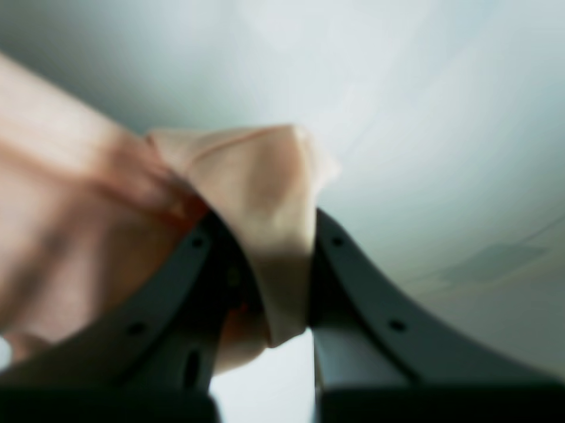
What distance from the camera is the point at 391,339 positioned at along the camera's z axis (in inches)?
2.16

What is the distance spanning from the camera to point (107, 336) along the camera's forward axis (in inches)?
2.16

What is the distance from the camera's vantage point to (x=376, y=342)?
5.6cm

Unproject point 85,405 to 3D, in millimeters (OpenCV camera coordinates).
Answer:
(-23, 23, 37)

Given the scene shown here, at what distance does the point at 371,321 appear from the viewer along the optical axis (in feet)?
0.19

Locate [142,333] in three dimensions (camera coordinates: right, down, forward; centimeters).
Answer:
(-2.5, 2.2, 5.6)

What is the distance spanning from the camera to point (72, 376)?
0.152ft

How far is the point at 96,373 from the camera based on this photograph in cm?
4.7

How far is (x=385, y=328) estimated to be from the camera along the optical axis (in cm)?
5.8

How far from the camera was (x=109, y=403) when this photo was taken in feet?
0.12
